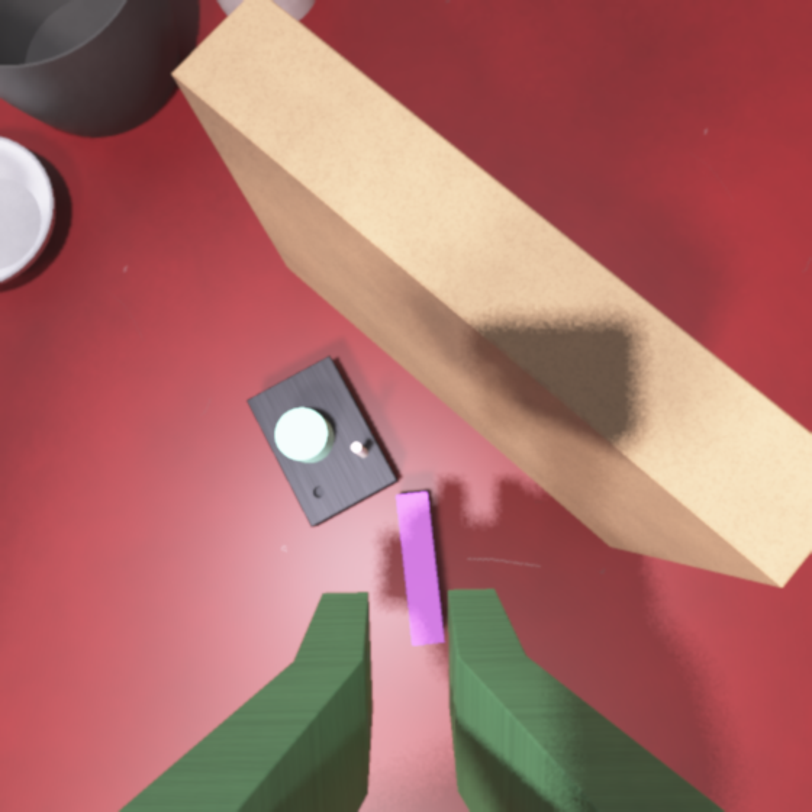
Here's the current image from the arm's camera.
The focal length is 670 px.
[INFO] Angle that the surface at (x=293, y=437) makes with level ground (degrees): 0
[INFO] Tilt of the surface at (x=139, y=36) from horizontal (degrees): 87
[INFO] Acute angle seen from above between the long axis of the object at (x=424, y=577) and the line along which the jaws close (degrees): 85
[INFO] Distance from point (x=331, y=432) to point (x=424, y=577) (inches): 3.1
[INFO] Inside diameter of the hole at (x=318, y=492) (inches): 0.2
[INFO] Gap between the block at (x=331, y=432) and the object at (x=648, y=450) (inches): 0.8
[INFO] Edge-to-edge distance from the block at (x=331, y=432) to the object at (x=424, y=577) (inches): 0.2
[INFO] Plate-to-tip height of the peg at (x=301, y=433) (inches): 0.9
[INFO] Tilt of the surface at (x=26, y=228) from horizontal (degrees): 0
